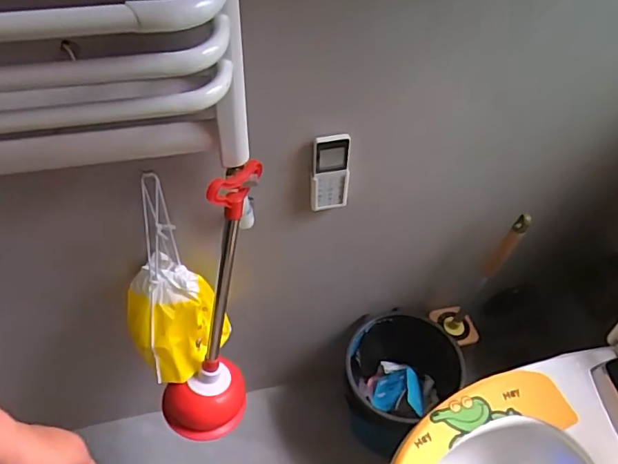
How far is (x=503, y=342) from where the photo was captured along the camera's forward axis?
1444 mm

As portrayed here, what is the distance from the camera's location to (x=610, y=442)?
0.873 m

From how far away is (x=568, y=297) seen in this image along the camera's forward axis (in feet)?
4.410

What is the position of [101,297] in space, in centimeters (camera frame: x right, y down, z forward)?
(-42.4, 13.4, 105.0)

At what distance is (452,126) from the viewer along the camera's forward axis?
920 mm

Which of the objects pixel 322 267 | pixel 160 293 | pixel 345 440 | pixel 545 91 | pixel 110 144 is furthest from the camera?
pixel 345 440

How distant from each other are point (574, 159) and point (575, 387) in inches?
17.07

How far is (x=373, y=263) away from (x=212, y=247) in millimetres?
402

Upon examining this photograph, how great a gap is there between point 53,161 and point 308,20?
0.396m

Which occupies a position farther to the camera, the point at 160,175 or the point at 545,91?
the point at 545,91

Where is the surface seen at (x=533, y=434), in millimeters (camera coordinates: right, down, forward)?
(439, 396, 1008)

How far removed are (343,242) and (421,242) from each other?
0.168 metres

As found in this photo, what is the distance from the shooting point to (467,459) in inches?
39.81

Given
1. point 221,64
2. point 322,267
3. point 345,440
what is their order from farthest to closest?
point 345,440 > point 322,267 > point 221,64

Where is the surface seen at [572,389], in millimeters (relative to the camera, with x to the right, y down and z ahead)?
(476, 285, 931)

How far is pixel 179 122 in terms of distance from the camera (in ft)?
2.071

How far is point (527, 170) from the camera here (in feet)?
3.348

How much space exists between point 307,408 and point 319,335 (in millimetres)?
235

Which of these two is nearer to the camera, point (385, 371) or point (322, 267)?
point (322, 267)

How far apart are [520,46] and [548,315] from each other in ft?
2.701

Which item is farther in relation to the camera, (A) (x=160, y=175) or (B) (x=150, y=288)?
(B) (x=150, y=288)

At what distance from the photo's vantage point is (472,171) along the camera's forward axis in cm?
100.4

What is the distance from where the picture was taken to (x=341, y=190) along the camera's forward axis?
0.832 m
